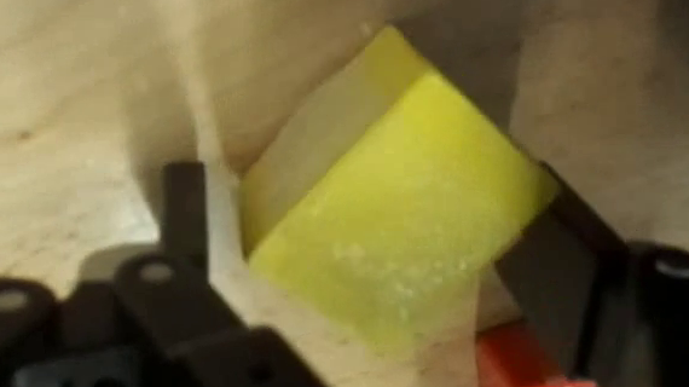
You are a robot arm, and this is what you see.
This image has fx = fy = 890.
**Question:** the yellow block, width
**Answer:** About 4.2 centimeters

